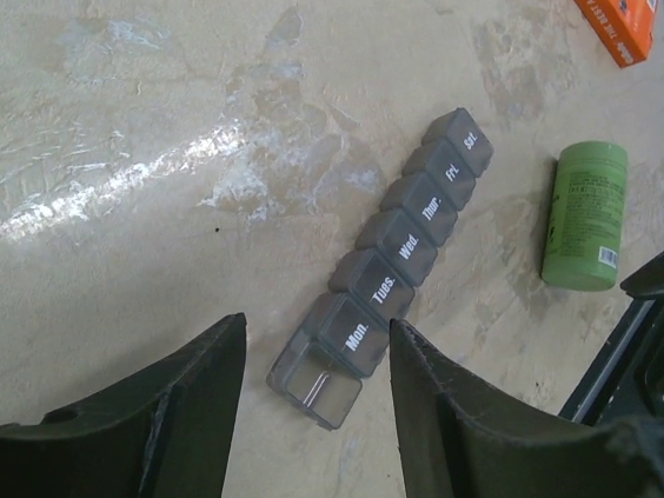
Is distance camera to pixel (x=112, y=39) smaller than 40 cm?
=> Yes
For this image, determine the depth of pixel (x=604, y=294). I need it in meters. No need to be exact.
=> 0.41 m
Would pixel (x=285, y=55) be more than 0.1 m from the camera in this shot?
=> Yes
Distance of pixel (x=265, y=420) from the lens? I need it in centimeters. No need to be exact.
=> 22 cm
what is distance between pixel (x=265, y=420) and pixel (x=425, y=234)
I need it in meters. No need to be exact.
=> 0.13 m
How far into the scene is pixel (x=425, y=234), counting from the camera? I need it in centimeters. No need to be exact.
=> 25 cm
